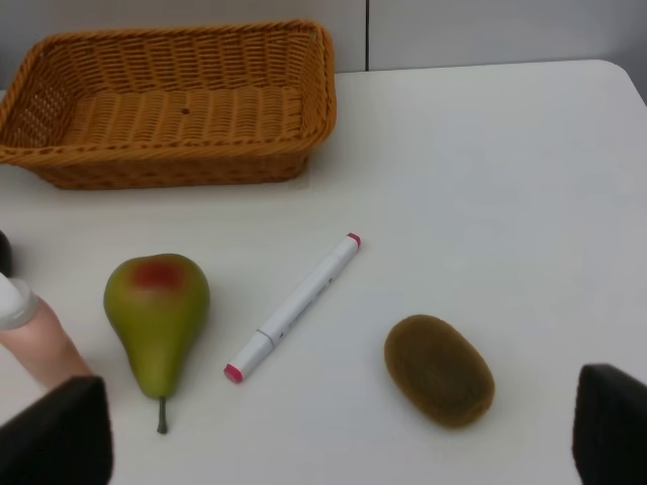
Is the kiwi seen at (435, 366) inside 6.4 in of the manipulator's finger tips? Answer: No.
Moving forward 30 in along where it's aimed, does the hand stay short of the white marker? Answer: No.
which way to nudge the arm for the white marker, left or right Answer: left
